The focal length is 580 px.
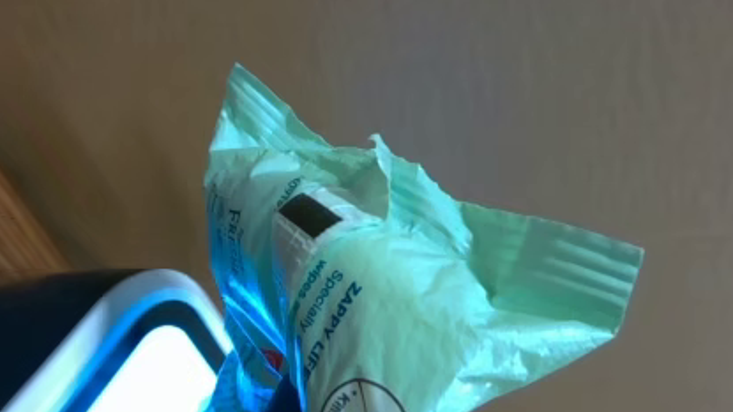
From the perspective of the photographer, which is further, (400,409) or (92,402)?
(92,402)

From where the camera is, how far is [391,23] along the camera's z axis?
0.543ft

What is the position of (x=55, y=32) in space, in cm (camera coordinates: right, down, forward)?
(-10.0, -5.5, 17.8)

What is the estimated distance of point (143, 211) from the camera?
0.22m

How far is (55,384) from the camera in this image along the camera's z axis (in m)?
0.12

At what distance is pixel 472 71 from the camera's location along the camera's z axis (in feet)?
0.56

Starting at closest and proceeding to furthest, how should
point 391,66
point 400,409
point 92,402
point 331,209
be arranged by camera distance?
point 400,409
point 331,209
point 92,402
point 391,66

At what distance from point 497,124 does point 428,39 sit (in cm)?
3.5

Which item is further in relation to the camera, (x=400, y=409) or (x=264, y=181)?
(x=264, y=181)

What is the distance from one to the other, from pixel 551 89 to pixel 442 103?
0.03 metres

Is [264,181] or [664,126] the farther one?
[664,126]

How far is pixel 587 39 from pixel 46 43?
6.59 inches

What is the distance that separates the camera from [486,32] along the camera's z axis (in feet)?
0.54

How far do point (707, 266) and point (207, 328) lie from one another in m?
0.17

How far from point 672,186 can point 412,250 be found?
133 millimetres

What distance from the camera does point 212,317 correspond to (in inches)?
6.17

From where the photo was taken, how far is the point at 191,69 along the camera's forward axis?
18.1 centimetres

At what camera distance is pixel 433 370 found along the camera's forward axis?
0.254 feet

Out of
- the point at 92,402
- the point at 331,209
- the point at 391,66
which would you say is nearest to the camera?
the point at 331,209

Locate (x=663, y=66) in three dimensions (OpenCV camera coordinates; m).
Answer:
(0.085, -0.040, 0.164)

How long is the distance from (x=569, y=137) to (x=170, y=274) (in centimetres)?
12.5

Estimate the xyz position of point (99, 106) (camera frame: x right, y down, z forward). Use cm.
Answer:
(-9.2, -3.4, 19.3)

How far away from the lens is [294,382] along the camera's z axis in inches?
3.29
